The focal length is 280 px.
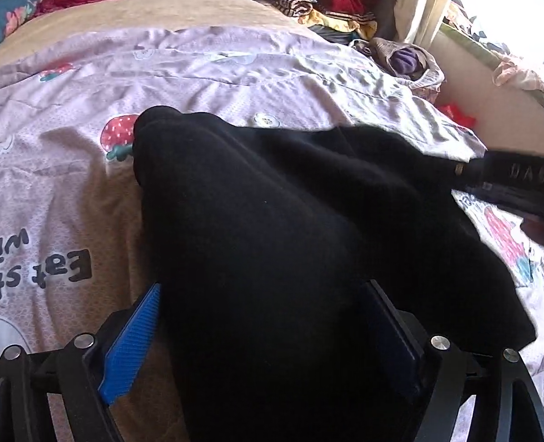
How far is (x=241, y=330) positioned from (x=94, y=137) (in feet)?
0.747

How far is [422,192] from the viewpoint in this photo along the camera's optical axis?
0.161 metres

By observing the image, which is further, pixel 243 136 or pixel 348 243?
pixel 243 136

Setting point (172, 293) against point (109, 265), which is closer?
point (172, 293)

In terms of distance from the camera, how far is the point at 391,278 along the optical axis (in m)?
0.136

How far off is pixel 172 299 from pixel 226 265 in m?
0.029

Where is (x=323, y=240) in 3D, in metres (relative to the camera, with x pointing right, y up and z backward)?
(0.025, -0.009, -0.134)

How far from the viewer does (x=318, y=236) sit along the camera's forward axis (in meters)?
0.134

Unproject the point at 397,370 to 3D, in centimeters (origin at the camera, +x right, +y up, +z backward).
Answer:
(4.0, -4.8, -7.4)

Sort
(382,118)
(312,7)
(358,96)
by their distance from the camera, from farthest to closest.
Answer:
(312,7), (358,96), (382,118)

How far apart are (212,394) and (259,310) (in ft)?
0.130

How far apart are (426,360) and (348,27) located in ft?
5.719

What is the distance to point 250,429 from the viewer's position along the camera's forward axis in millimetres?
84

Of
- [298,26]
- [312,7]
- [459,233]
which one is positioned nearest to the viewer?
[459,233]

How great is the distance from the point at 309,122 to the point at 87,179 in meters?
0.240

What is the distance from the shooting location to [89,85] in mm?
282

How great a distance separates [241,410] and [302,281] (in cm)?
5.9

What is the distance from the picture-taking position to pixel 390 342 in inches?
3.26

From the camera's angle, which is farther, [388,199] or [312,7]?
[312,7]

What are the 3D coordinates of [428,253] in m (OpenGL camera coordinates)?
(0.087, -0.018, -0.138)

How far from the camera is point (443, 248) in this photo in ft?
0.449

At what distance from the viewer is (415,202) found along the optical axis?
15.5 cm

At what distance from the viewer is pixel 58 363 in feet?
0.178
